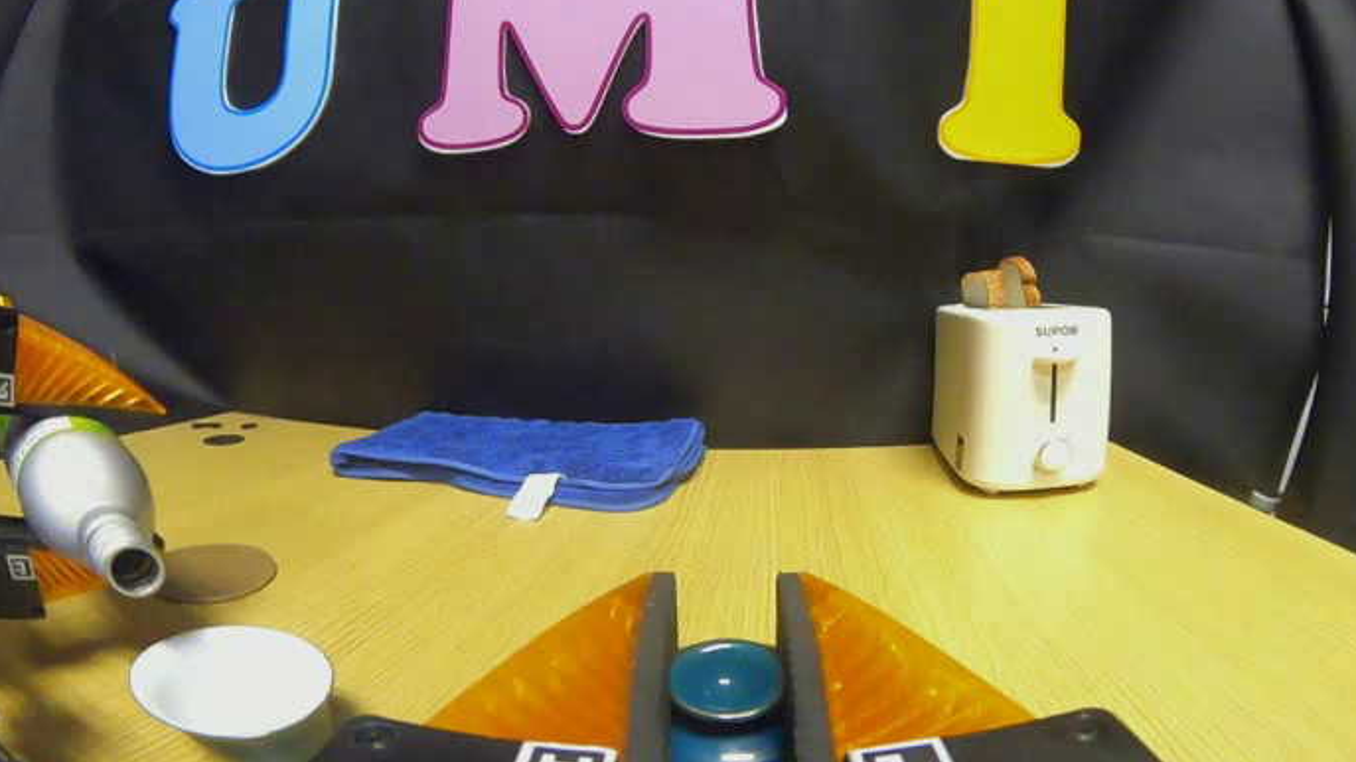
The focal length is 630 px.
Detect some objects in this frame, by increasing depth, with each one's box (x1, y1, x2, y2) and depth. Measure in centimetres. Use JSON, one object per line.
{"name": "white toaster", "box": [932, 304, 1111, 492], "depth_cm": 45.6}
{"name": "blue towel", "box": [330, 413, 703, 511], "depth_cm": 56.1}

